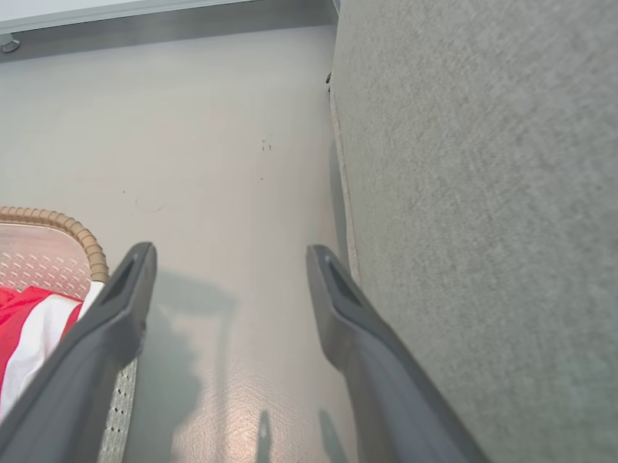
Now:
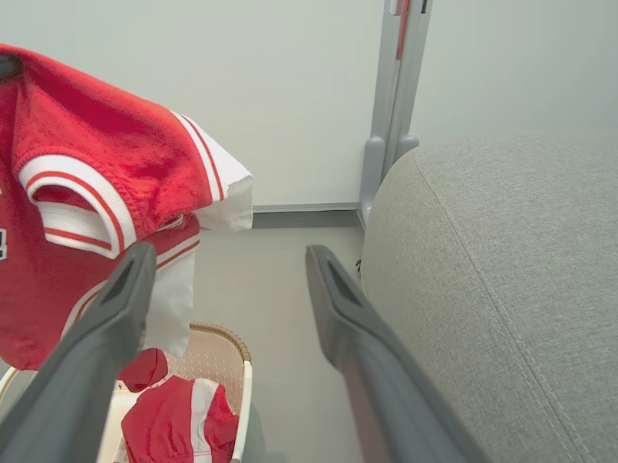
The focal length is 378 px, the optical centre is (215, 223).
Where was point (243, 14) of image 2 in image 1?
out of view
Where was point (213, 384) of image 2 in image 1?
[63, 305]
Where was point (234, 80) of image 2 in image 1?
out of view
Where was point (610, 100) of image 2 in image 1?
out of view
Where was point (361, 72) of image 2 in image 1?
out of view
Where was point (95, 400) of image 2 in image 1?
on the gripper
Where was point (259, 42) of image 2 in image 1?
out of view
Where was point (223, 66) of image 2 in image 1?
out of view
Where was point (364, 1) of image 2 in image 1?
out of view
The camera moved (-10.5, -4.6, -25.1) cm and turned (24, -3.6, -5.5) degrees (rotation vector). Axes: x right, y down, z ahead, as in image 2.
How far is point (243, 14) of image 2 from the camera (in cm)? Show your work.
Same point in image 1: out of view, so can't triangulate
Estimated depth ≈ 69.1 cm
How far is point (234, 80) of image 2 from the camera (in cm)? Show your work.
Same point in image 1: out of view, so can't triangulate
Estimated depth ≈ 75.6 cm
